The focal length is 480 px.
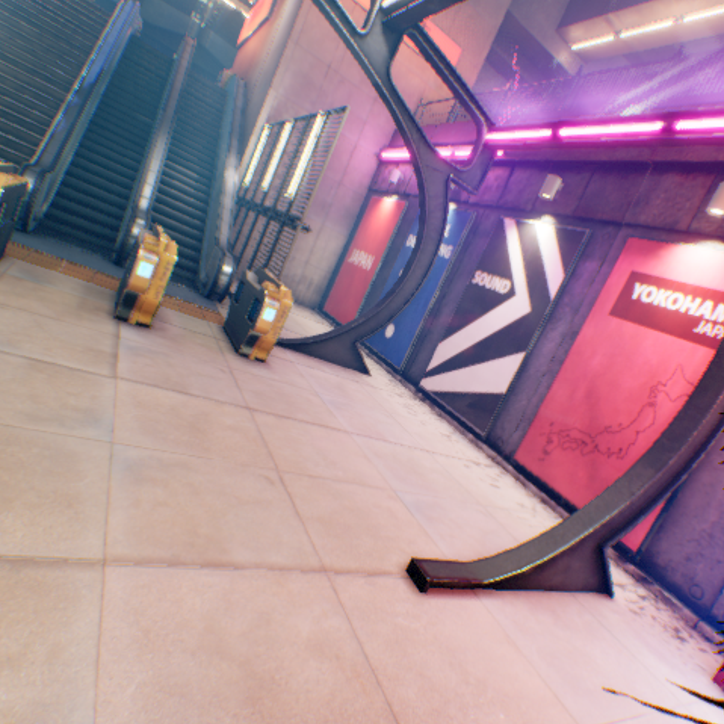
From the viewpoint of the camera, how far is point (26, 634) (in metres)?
2.44

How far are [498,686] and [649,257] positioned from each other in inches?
267

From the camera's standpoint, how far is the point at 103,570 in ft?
9.75

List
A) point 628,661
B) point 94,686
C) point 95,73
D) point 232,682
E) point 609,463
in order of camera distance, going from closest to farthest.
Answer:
point 94,686 < point 232,682 < point 628,661 < point 609,463 < point 95,73

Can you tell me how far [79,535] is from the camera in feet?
10.4

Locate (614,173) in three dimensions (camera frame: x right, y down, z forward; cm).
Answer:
(467, -347, 857)

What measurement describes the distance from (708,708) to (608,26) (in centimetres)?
2103

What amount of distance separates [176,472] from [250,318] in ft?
15.8

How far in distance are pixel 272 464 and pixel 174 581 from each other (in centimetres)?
207

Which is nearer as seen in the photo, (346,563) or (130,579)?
(130,579)

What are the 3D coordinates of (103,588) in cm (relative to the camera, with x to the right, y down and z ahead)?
(-144, 128, 285)

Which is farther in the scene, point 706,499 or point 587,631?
point 706,499

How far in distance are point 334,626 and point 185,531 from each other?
1.26m

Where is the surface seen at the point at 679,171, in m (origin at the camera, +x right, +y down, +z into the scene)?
(5.18, -3.09, 7.47)

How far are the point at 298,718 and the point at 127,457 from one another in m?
2.56

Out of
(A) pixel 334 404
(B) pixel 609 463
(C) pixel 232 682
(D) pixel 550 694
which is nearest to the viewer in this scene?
(C) pixel 232 682

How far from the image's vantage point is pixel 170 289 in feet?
36.7

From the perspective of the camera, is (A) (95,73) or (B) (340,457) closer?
(B) (340,457)

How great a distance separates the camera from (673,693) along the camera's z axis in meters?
4.02

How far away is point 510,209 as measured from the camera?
10813 millimetres

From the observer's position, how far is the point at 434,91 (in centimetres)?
1747

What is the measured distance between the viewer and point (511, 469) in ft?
27.9

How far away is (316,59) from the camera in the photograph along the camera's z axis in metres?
15.8
